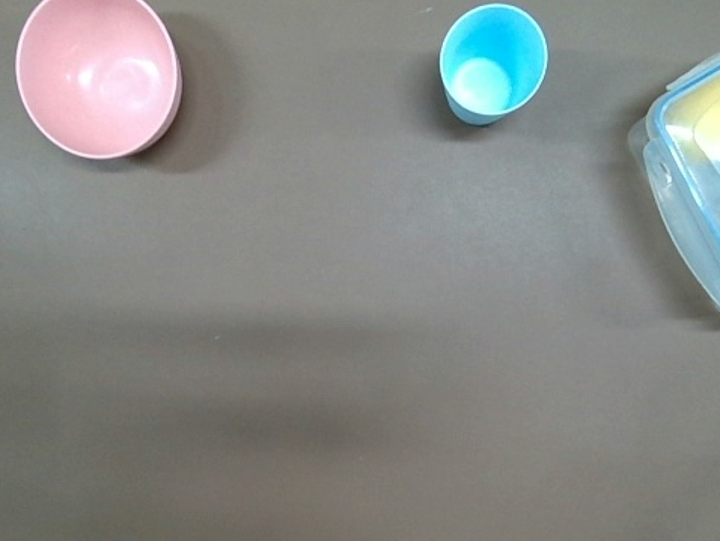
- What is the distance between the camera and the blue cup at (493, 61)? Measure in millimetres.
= 483
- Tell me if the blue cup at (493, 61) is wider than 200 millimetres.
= no
